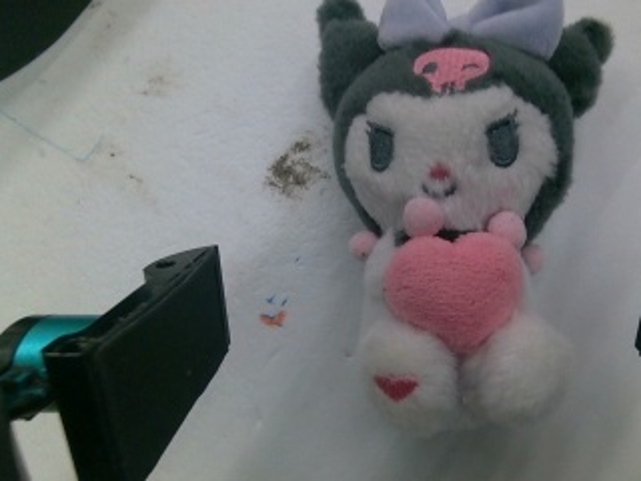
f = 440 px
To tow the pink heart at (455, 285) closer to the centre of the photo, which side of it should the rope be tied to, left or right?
left
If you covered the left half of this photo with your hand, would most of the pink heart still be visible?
yes
